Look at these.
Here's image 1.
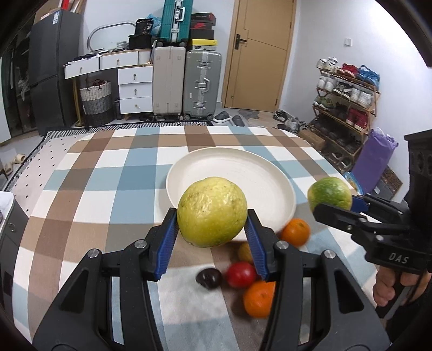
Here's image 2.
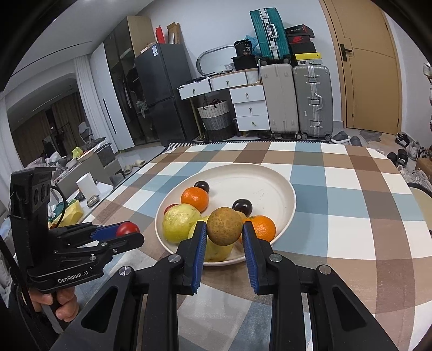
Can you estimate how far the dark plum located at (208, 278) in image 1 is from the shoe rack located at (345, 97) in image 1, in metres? ~1.584 meters
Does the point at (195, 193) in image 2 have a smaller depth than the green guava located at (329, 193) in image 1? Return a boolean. false
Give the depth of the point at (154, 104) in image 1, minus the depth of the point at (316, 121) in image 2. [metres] 0.212 meters
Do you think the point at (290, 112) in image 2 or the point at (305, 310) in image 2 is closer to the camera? the point at (305, 310) in image 2
